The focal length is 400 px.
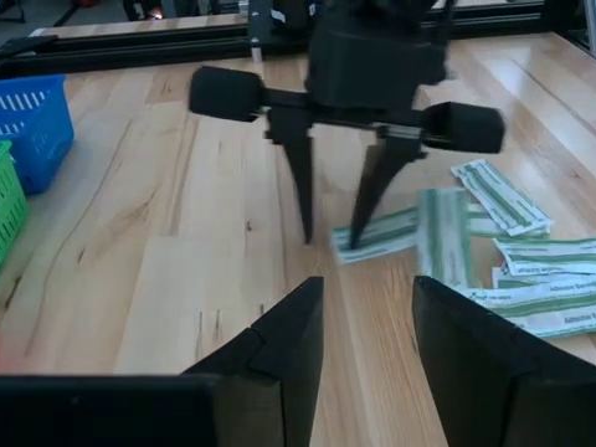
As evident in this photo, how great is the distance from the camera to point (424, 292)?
0.093 metres

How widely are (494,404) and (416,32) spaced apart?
187 mm

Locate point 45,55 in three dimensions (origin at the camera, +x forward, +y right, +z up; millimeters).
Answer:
(536, -318, 213)

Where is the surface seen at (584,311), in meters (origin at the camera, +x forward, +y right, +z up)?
(0.211, 0.161, -0.049)

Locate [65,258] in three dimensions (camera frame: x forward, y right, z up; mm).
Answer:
(291, -160, -25)

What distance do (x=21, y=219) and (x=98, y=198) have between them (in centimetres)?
5.3

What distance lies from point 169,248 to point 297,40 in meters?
0.342

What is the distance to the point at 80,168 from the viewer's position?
1.221 feet

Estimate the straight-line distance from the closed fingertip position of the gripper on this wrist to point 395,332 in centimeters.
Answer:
12.8

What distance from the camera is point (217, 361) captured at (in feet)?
0.207

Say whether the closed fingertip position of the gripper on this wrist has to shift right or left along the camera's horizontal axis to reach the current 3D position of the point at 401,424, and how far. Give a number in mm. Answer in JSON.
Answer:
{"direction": "right", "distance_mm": 30}

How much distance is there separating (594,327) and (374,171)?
152 mm

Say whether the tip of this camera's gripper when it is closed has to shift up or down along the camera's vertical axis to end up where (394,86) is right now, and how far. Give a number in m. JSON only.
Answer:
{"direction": "up", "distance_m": 0.086}

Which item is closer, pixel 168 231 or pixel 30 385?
pixel 30 385

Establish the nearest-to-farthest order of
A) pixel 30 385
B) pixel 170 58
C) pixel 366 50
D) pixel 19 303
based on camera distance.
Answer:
pixel 30 385, pixel 366 50, pixel 19 303, pixel 170 58

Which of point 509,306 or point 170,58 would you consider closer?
point 509,306

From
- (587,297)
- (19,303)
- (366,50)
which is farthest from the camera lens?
(19,303)

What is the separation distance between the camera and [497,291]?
231 mm

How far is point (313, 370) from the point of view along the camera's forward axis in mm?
84

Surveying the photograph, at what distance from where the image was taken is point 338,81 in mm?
191

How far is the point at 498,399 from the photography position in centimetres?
6.0

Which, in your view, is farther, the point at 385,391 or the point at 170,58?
the point at 170,58

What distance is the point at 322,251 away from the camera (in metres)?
0.274

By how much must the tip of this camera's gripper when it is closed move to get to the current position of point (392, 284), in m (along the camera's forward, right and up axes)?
(0.139, 0.040, -0.018)

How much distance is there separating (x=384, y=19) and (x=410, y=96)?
46 millimetres

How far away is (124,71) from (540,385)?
0.571 metres

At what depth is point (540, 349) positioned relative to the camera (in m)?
0.063
